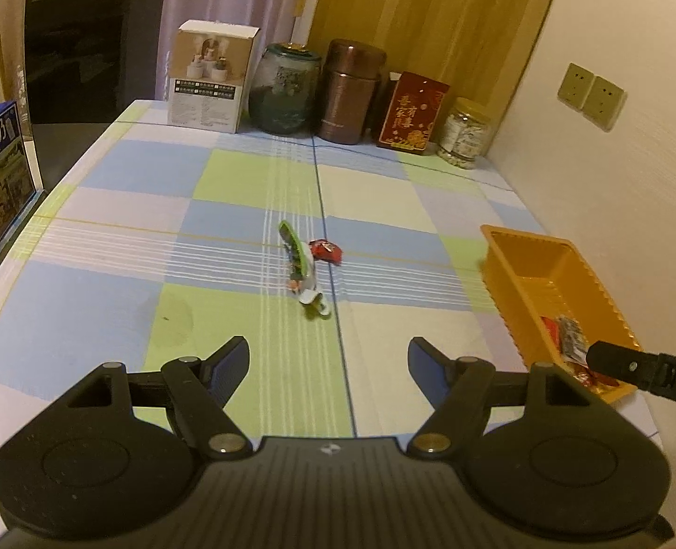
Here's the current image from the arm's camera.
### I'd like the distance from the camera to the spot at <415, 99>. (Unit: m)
0.601 m

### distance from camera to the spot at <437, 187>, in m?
0.613 m

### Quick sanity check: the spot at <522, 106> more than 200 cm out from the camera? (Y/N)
N

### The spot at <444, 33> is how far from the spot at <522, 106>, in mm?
256 mm

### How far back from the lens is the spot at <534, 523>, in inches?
1.5 in

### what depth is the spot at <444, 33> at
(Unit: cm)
58.0 cm

